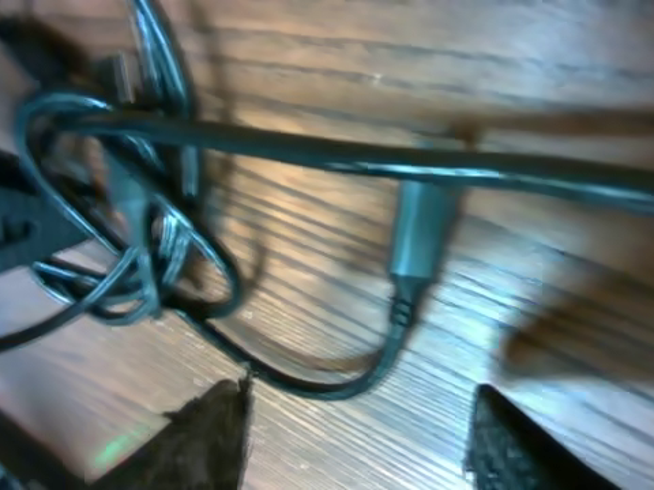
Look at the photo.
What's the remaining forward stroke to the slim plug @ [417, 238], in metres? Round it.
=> 0.01 m
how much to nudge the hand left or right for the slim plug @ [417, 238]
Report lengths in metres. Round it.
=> 0.01 m to the right
